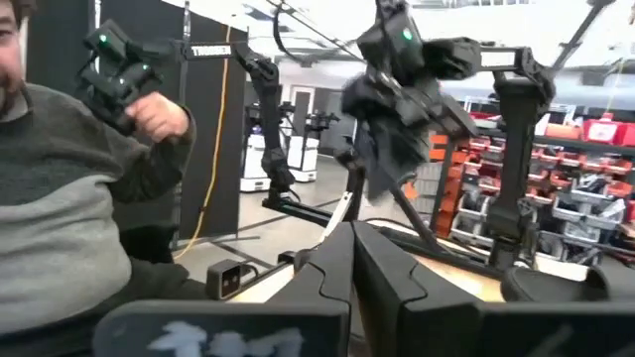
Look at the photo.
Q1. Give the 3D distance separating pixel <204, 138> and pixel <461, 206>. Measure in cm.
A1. ~180.7 cm

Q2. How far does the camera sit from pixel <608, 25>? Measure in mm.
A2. ~3174 mm

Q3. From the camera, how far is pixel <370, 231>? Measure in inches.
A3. ~3.7 in

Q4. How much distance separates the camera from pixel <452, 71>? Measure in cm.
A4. ~40.8 cm

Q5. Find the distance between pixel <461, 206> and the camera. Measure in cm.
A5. ~213.3 cm

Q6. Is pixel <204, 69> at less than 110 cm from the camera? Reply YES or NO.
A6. NO

